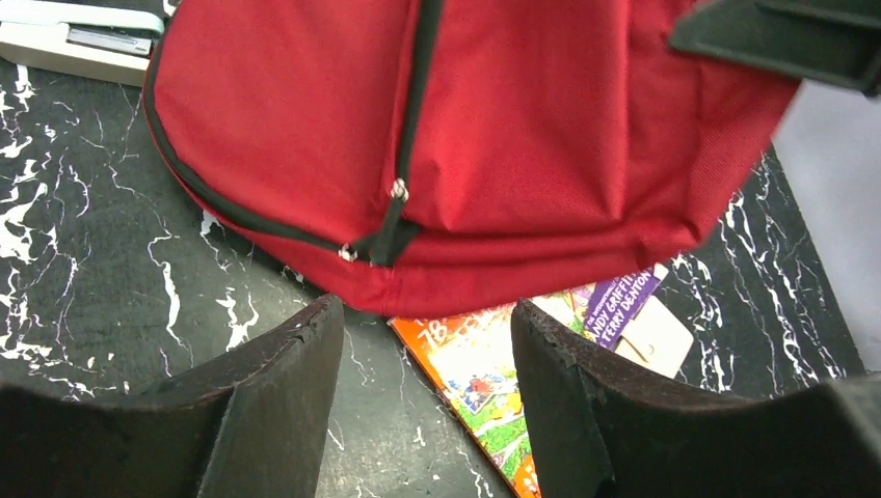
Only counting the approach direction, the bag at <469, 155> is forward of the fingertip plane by 13 cm.
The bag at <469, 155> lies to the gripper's right.
